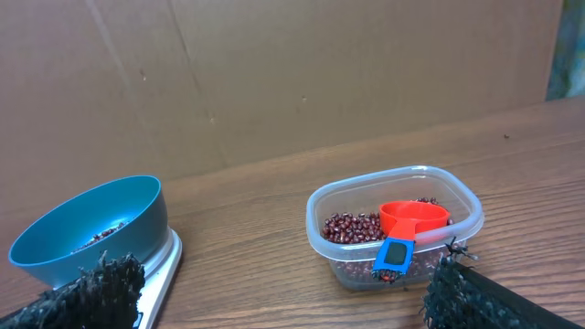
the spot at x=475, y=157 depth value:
465 mm.
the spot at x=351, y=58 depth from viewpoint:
548 mm.
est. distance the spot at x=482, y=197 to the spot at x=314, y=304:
256 mm.
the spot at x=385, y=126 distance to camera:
607 mm.
